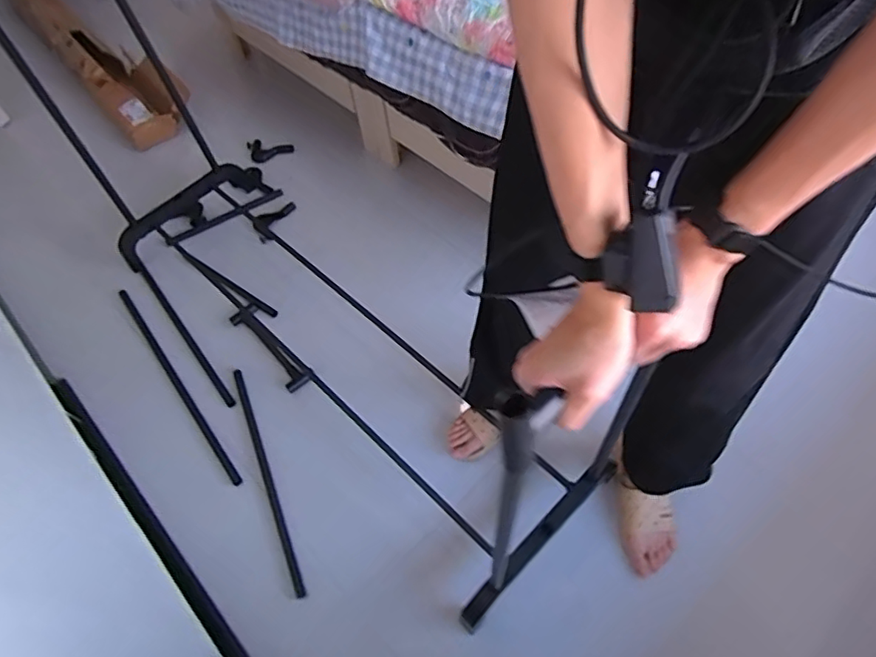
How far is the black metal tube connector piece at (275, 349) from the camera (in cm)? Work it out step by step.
Opposite edges: (240, 309), (303, 386)
Physical span: about 25.8 cm
Span in the image = sqrt((303 - 240)^2 + (386 - 309)^2) = 99 px
Focal length: about 570 px
Distance = focal length * physical span / span in the image = 570 * 25.8 / 99 = 148.5 cm
